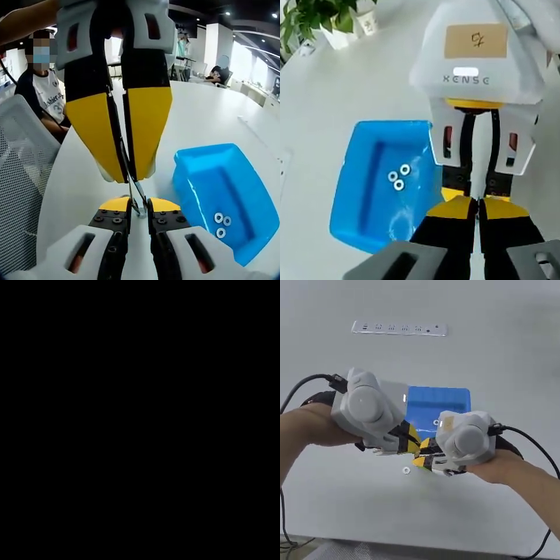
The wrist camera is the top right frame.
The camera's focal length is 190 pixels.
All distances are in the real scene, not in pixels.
| range the spot at pixel (487, 189) to the spot at pixel (407, 114) | 20.5 cm |
| estimated depth of the spot at pixel (442, 191) | 16.4 cm |
| sensor-to-spot at pixel (407, 0) distance | 67.2 cm |
| closer to camera (the spot at pixel (408, 102) vs the spot at pixel (536, 171)) | the spot at pixel (536, 171) |
| distance the spot at pixel (408, 102) to the spot at pixel (536, 171) | 23.8 cm |
